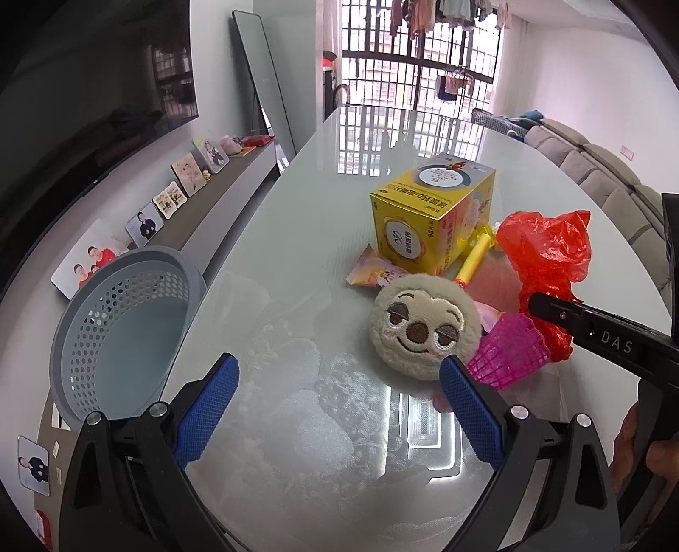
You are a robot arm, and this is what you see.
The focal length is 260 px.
Question: How far does point 441,427 lie from the point of view of this shot (meters)?
Answer: Its depth is about 0.145 m.

Question: Work out how far point 168,308 is from the camera's viewpoint. (Unit: meters)
Answer: I'd estimate 0.356 m.

Question: what depth is point 129,369 at
(Unit: meters)
Answer: Somewhere near 0.330 m.

Question: How far off is point 395,277 from whoever took this picture (meters)?
Answer: I'd estimate 0.207 m.

Question: Would you say point 447,92 is behind point 470,331, depth-wise, from the camera's view? Reply YES or NO.
Answer: YES

Question: What's the camera's distance to point 155,303 (meters)?
Answer: The depth is 0.346 m.

